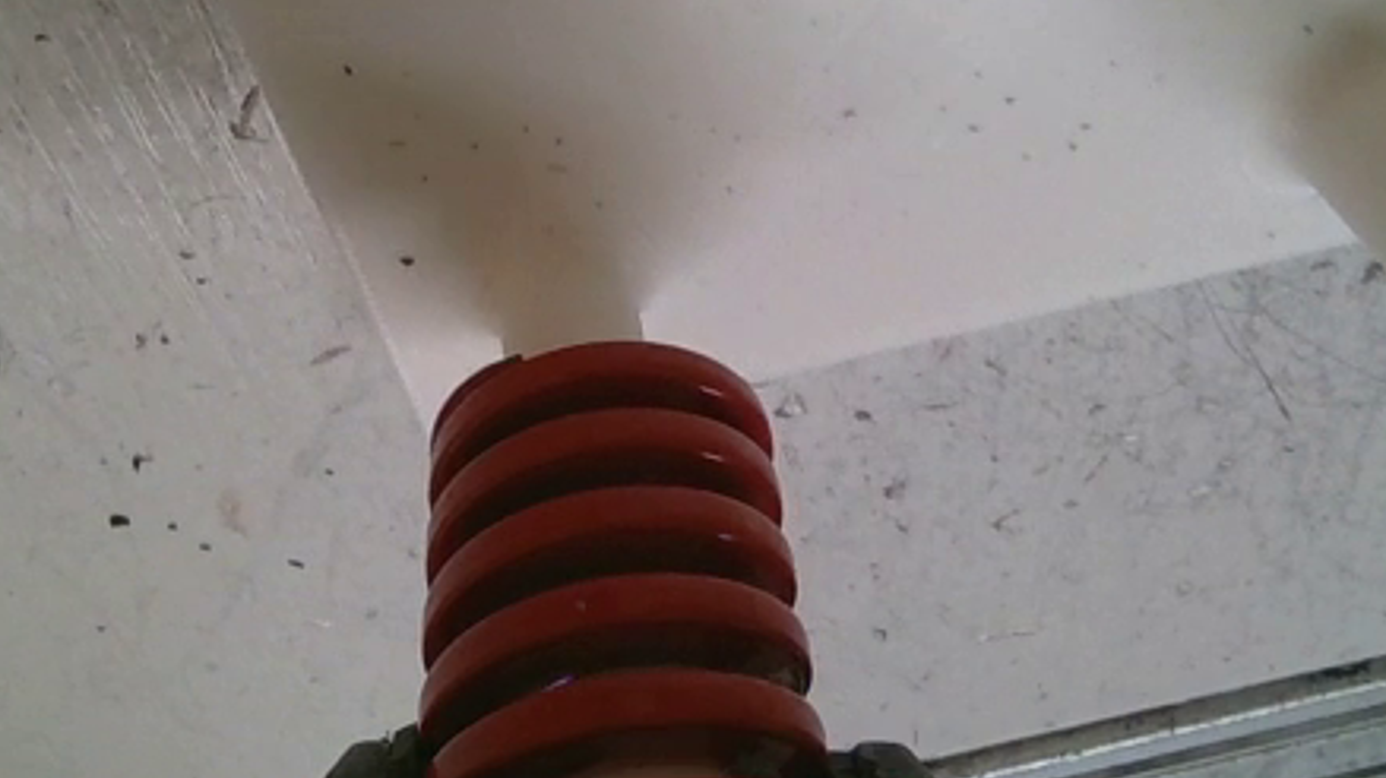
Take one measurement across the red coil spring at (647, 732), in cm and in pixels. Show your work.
True size ≈ 2.8 cm
Opposite edges: (422, 732), (821, 732)
Size in pixels = 821 - 422 = 399 px
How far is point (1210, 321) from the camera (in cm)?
16.4
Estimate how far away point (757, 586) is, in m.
0.091
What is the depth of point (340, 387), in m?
0.150
